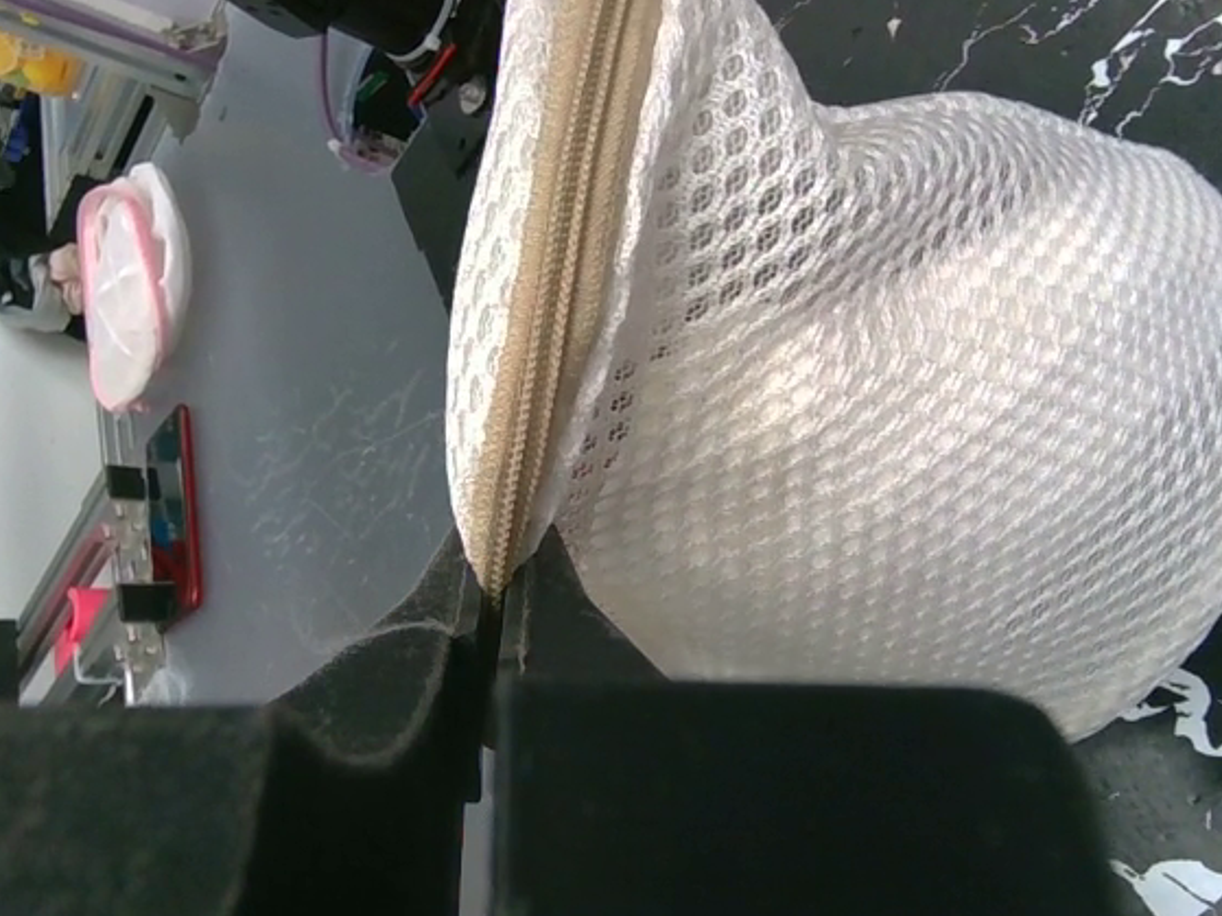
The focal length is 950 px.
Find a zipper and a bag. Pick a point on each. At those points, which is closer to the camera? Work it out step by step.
Zipper: pixel (608, 20), depth ≈ 11.3 cm
Bag: pixel (877, 359), depth ≈ 13.4 cm
Comparison: 11.3 < 13.4
Closer to the camera: zipper
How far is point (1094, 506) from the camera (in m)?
0.149
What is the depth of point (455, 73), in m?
0.483
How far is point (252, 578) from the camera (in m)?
0.598
